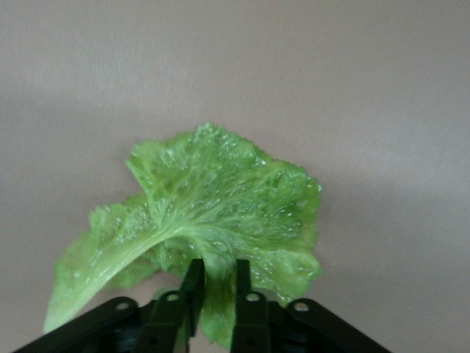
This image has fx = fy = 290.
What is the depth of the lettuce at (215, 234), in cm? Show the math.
Physical size: about 12.7 cm
Edges: (90, 224), (314, 243)
Apparent size = sqrt((314 - 90)^2 + (243 - 224)^2) = 225 px
Depth = focal length * physical size / apparent size = 290 * 12.7 / 225 = 16.4 cm
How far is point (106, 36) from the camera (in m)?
0.16
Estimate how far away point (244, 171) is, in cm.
15.8
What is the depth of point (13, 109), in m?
0.17
